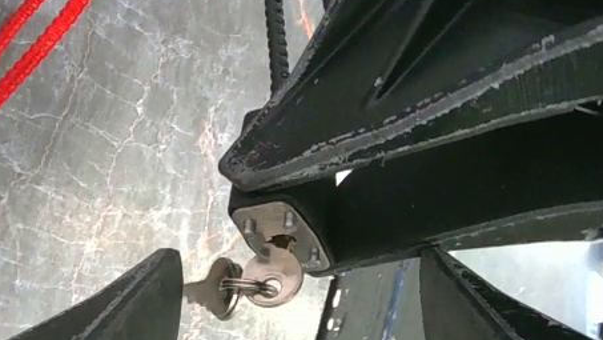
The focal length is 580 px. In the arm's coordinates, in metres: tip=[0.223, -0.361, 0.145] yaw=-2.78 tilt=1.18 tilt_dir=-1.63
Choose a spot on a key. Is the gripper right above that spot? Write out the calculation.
Key: pixel (204, 291)
Going straight down, the gripper lands at: (298, 257)
Error right in the image: about -0.020 m
Error up in the image: about -0.008 m
Image right, in the arm's axes = (cos(yaw), sin(yaw)) = (cos(-2.78), sin(-2.78)) = (-0.935, -0.354)
Image up, in the arm's axes = (-sin(yaw), cos(yaw)) = (0.354, -0.935)
Move = error right * image right + error up * image up = -0.020 * (-0.935, -0.354) + (-0.008) * (0.354, -0.935) = (0.016, 0.015) m
Goal = tip + move = (0.223, -0.361) + (0.016, 0.015) = (0.239, -0.346) m
Length of the move = sqrt(0.016^2 + 0.015^2) = 0.022 m
Lined up (within 0.02 m)? 0.022 >= 0.02, so no
